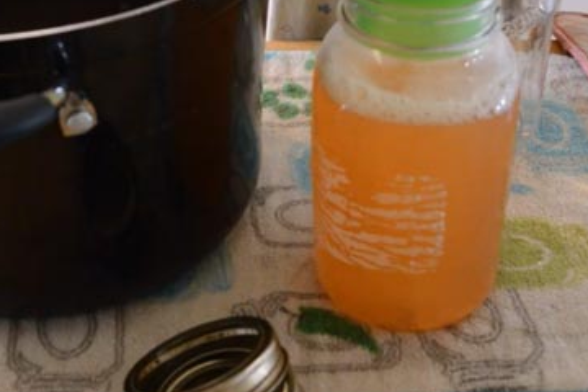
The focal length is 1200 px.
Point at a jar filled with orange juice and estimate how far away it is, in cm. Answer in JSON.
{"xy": [410, 160], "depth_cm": 57.3}
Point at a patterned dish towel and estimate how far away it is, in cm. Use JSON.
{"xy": [518, 347], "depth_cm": 61.5}
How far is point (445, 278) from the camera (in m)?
0.606
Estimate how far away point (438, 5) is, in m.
0.543
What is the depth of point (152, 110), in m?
0.559
